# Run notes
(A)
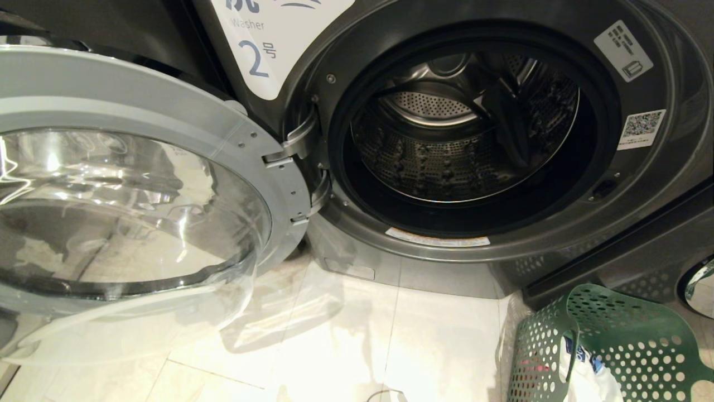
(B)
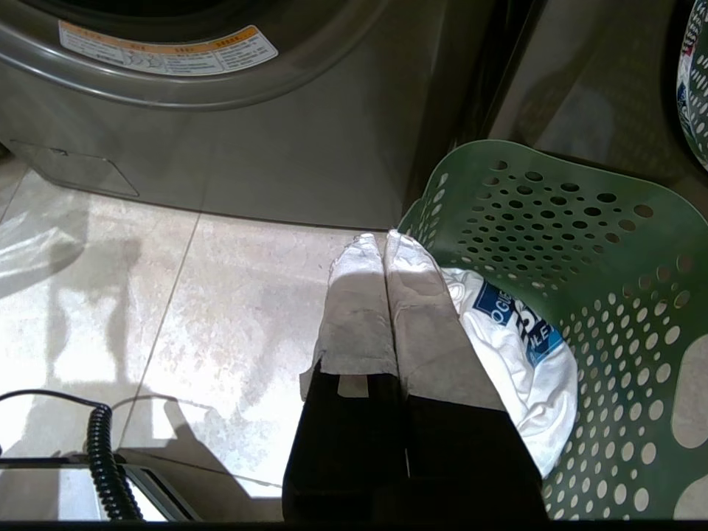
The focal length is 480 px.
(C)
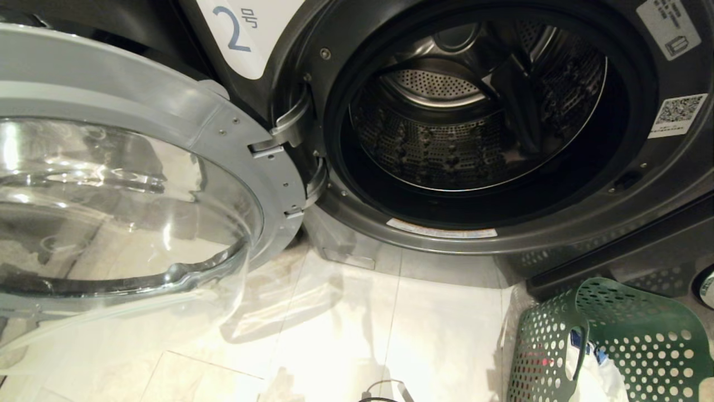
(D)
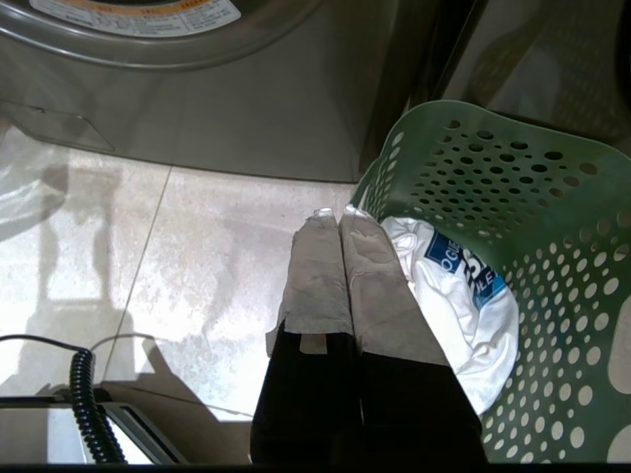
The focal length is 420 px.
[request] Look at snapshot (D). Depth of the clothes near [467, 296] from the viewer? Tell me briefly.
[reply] Approximately 0.569 m.
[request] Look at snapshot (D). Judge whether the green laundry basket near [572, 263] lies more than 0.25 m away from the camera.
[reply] yep
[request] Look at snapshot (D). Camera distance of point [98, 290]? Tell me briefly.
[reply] 0.713 m, roughly.
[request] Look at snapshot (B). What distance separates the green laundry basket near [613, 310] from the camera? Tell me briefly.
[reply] About 0.593 m from the camera.
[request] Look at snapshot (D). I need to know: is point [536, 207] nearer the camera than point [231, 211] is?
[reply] yep
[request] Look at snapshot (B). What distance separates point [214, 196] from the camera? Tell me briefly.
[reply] That's 0.740 m.
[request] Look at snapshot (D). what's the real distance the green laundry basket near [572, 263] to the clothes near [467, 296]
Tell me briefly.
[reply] It's about 0.132 m.
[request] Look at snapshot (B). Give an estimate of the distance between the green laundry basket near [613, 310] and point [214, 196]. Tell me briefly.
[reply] Estimated: 0.584 m.
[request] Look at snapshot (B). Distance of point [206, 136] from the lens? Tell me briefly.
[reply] That's 0.579 m.
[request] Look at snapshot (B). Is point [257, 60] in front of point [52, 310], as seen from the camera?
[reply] yep
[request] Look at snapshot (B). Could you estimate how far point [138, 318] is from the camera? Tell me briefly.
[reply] It's roughly 0.748 m from the lens.
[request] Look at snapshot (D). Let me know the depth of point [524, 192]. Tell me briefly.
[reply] Roughly 0.550 m.
